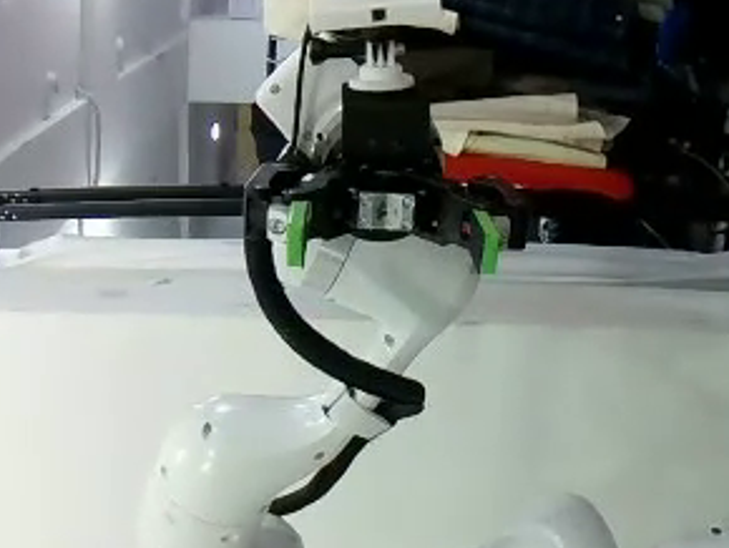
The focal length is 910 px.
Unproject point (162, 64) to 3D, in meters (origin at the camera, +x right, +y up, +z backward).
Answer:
(-1.162, 1.192, -5.031)

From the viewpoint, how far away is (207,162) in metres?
5.614

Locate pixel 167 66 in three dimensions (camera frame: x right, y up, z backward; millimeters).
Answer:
(-1165, 1211, -5180)

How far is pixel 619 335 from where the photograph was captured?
1.904m

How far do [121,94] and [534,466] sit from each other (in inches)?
121.46

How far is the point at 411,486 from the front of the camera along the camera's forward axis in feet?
6.631

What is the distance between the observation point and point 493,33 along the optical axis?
173.6 cm

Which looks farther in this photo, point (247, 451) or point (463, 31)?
point (463, 31)

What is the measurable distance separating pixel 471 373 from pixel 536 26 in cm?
73.8

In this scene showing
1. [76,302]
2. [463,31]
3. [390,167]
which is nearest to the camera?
[390,167]

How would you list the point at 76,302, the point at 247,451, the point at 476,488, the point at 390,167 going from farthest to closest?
the point at 476,488 → the point at 76,302 → the point at 247,451 → the point at 390,167

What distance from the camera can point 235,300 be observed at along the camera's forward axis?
192.2 cm

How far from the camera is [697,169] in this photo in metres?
2.719

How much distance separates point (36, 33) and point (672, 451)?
2620 millimetres

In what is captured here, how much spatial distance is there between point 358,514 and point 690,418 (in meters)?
0.796

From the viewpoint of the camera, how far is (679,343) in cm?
190.8

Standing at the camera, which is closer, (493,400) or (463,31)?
(463,31)

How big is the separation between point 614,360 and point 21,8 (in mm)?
2378

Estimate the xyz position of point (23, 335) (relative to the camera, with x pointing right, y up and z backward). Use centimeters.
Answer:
(-72.2, -11.9, -183.8)

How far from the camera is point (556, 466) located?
2.009 m

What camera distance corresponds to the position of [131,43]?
4.391 metres

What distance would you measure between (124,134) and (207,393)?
285.1 centimetres
